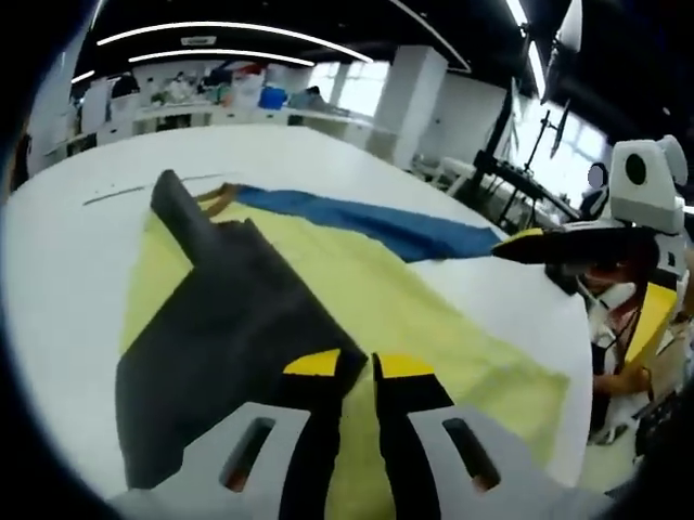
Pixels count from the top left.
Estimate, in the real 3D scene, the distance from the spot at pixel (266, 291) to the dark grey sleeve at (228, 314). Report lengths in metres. Somewhere around 0.031 meters.
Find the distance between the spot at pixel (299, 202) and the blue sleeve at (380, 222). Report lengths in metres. That's roughly 0.097 meters.
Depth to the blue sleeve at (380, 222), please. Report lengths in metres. The camera is 0.262 meters from the blue sleeve at (380, 222).
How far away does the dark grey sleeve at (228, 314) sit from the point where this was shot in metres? Close to 0.125 meters.
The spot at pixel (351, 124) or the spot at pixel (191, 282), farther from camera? The spot at pixel (351, 124), it's more distant.
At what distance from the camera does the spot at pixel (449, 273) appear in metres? 0.237 meters or so.
